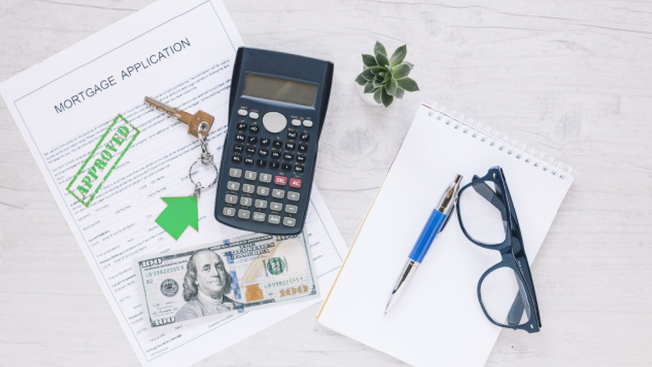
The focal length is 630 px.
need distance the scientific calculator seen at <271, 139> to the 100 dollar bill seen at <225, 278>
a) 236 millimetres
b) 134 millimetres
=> b)
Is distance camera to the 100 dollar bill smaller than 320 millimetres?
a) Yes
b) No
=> b)
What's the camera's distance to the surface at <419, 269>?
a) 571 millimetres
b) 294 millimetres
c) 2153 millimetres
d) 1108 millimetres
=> a)
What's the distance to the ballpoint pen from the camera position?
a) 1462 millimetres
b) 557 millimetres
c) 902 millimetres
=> b)
